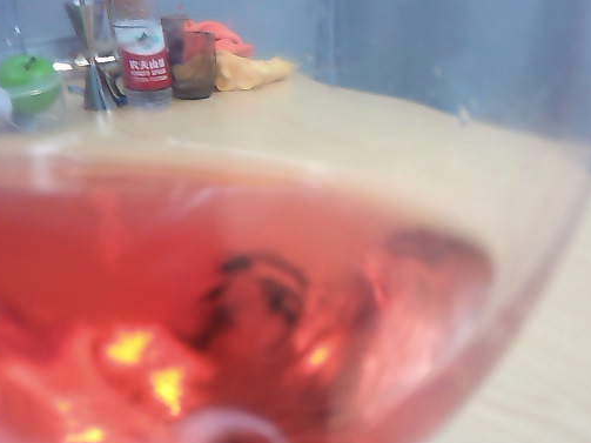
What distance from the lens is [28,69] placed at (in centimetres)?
70.8

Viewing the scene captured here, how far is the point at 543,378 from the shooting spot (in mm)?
325

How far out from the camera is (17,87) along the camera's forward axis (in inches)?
27.64

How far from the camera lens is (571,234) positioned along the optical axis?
1.616 feet

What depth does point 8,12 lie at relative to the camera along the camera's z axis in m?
0.900

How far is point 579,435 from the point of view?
0.287 meters

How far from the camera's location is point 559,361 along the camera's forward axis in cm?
33.9
